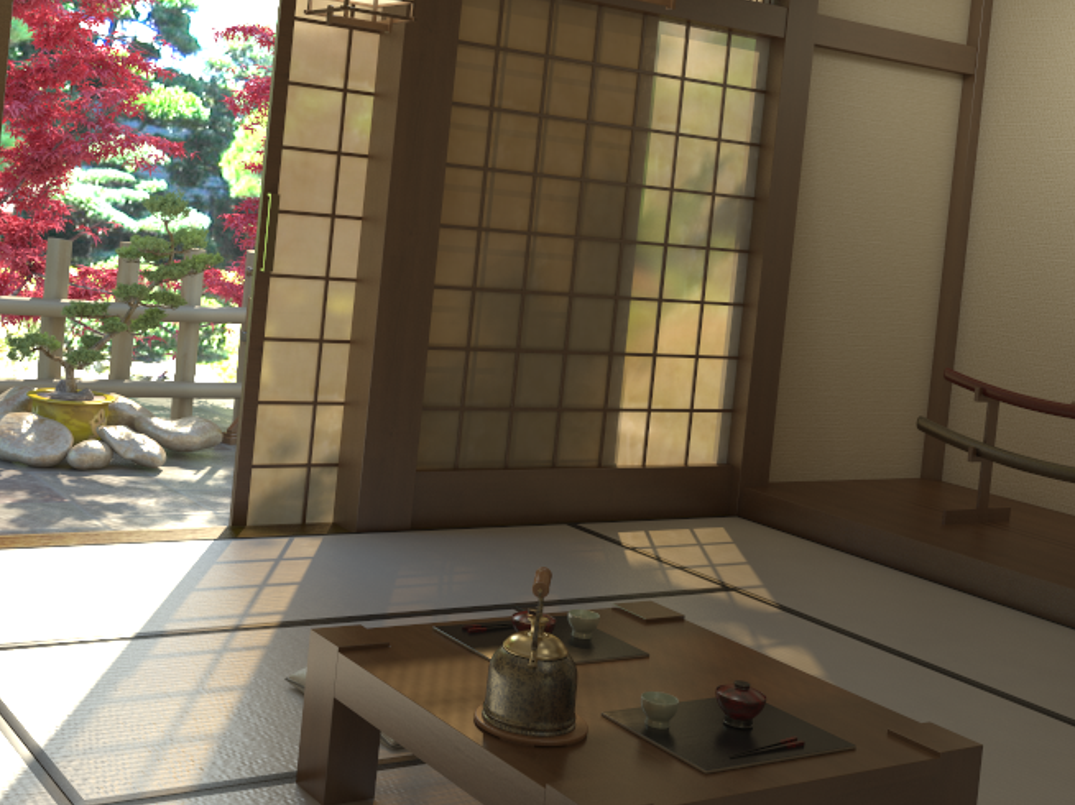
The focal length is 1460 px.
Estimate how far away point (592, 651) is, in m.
3.341
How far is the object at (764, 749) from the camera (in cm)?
277.2
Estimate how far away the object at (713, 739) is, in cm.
287.7
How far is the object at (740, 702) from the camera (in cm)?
290.7
